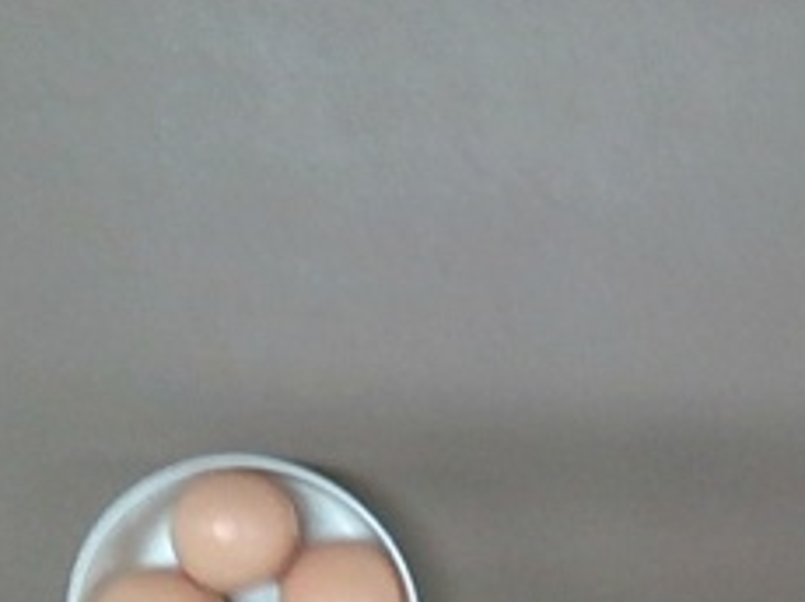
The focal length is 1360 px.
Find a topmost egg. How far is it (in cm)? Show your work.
Position in the image: (236, 530)
Opposite edges: (177, 547), (294, 508)
Size in pixels = √((294 - 177)² + (547 - 508)²) = 123 px
True size ≈ 4.0 cm
Depth = focal length · true size / size in pixels = 1360 · 4.0 / 123 = 44.2 cm
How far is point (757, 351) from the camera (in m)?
0.48
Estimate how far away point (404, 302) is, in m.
0.48
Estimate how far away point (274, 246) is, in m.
0.48
